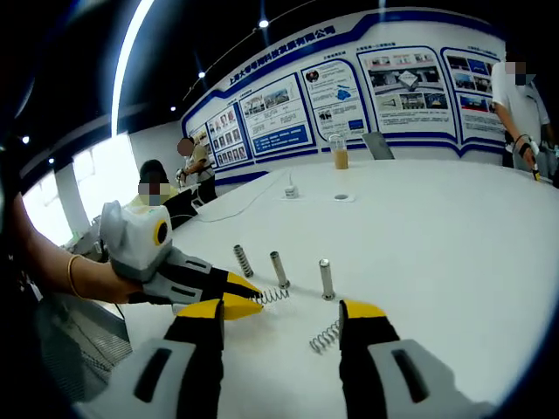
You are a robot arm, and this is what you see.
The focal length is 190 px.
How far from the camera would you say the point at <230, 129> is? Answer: Close to 3082 millimeters.
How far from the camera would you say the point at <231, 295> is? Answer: Close to 178 millimeters.
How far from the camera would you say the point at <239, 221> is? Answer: Close to 543 millimeters.
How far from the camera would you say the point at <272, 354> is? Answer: Close to 154 millimeters.
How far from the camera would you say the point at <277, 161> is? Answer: Close to 2829 millimeters.
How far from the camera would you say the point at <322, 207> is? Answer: Close to 482 millimeters.
